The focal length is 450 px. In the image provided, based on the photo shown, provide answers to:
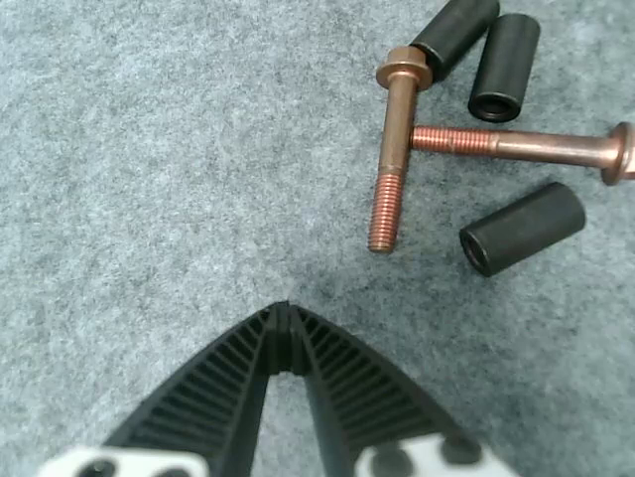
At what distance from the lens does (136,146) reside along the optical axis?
0.189m

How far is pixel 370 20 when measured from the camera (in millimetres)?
188

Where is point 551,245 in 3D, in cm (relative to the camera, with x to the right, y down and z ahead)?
(7.9, 0.3, 15.2)

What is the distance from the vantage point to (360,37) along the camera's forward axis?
186mm

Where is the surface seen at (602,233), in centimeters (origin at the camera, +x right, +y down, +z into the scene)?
(9.6, -0.2, 15.0)

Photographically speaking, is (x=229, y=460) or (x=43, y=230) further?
(x=43, y=230)

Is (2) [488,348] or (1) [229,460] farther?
(2) [488,348]

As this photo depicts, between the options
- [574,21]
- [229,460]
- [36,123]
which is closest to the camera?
[229,460]

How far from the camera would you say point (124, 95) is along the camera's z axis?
7.77 inches

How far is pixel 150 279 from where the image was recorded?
0.172 m

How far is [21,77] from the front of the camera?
0.689 ft

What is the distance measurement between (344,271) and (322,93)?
0.074 metres

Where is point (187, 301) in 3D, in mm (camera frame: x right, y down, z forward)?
(-48, 23, 167)

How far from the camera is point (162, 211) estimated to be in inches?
7.04

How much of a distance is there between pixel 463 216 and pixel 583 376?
0.062 meters

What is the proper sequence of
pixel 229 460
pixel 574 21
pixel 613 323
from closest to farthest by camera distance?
pixel 229 460, pixel 613 323, pixel 574 21

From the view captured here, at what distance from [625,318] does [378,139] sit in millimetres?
102

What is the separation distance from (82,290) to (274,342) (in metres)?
0.099

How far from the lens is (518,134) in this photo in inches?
6.05

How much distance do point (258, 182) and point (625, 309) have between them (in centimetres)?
13.3

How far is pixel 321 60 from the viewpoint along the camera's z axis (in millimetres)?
186

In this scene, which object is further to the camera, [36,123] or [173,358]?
[36,123]
